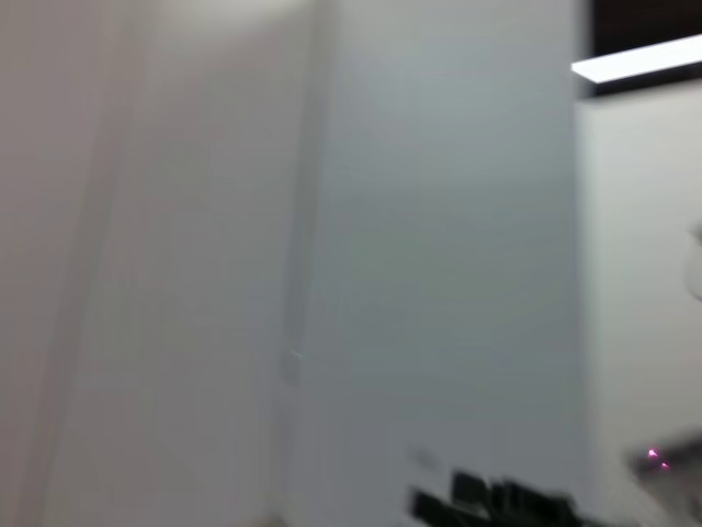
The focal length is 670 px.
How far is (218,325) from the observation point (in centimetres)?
75.0

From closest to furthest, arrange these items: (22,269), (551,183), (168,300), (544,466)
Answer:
1. (22,269)
2. (168,300)
3. (544,466)
4. (551,183)

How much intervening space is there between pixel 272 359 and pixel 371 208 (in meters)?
0.31

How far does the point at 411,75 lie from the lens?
1.08 meters

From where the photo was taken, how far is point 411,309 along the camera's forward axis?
0.94 m

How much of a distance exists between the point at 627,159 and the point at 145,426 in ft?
3.29

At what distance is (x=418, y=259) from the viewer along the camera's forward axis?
38.15 inches

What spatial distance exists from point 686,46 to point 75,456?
167.7 cm

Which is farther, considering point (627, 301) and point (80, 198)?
point (627, 301)

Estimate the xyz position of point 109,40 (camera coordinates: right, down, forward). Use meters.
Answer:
(-0.222, -0.214, 0.638)

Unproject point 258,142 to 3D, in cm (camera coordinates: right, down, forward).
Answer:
(-10.9, -15.8, 85.1)

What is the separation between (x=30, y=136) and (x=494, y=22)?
0.77 m

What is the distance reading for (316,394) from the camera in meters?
0.93

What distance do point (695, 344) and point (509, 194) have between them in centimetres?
45.7

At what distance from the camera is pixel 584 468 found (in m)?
0.78

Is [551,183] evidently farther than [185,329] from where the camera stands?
Yes

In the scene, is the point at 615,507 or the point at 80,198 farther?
the point at 615,507

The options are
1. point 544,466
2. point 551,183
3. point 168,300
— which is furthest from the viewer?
point 551,183

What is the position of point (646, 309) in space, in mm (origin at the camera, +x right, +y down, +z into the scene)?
(486, 68, 1082)

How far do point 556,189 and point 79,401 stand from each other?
663mm

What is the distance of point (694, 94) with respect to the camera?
130.9cm

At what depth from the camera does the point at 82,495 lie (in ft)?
1.86

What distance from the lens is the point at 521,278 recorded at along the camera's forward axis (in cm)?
89.6
